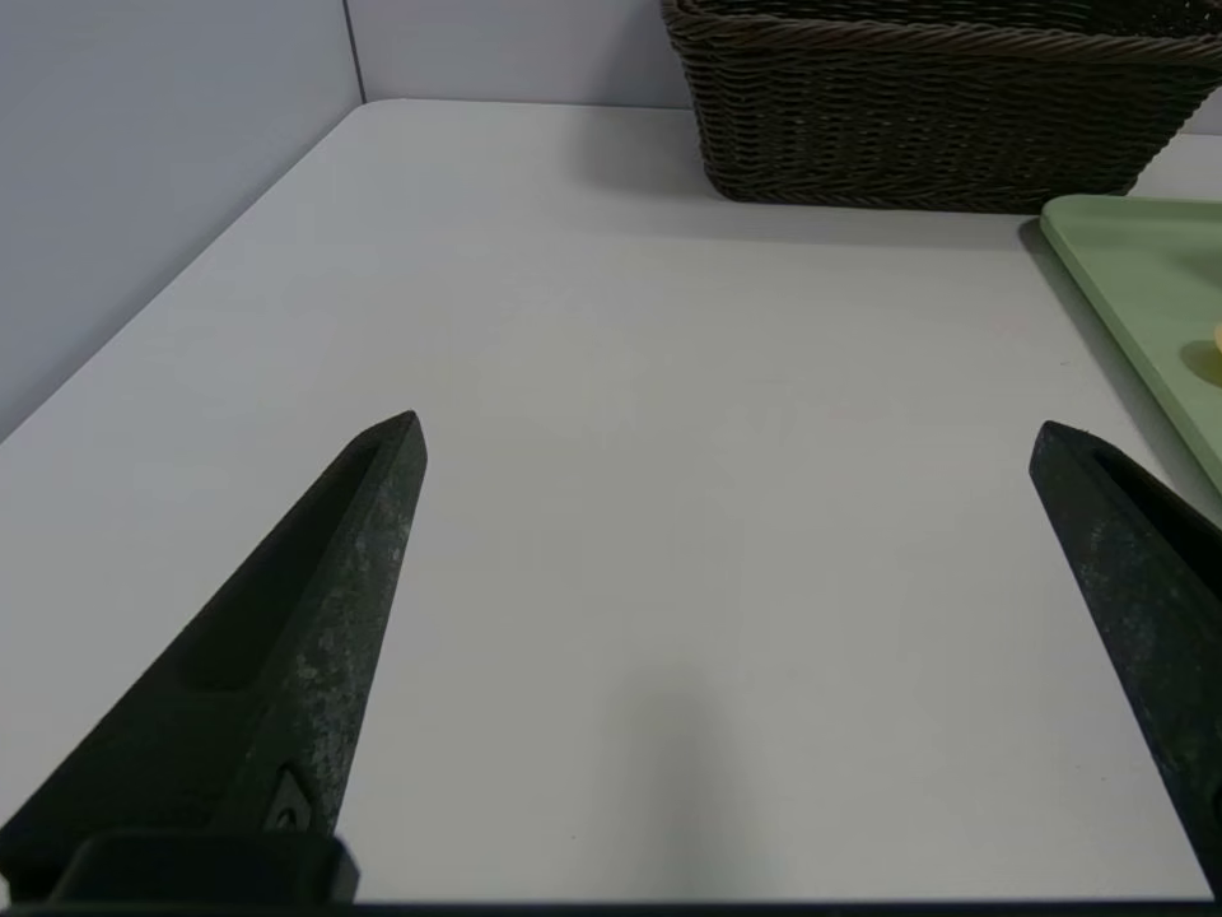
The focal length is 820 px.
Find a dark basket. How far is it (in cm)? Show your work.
Position in the image: (994, 106)
Edge pixels: (695, 106), (1197, 106)
Span in pixels = 1197 − 695 = 502 px
True span ≈ 24.8 cm
Distance = focal length × true span ÷ span in pixels = 820 × 24.8 ÷ 502 = 40.5 cm
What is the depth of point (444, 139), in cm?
52.8
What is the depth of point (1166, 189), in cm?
49.7
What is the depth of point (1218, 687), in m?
0.080
